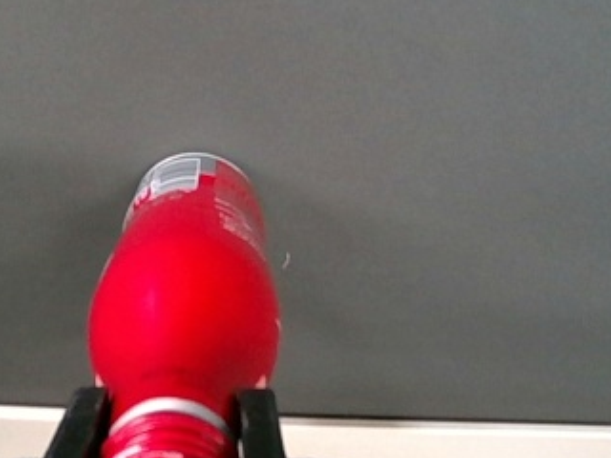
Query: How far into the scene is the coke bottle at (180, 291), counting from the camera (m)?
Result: Maybe 0.173 m.
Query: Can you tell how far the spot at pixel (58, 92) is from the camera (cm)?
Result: It's roughly 27.6 cm from the lens.
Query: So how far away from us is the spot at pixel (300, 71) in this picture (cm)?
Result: That's 28.9 cm.
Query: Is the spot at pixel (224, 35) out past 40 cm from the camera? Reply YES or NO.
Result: NO.
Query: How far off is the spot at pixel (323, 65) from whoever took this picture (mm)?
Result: It's about 290 mm away.
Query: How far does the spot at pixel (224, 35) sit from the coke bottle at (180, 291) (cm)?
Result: I'd say 14.0 cm.
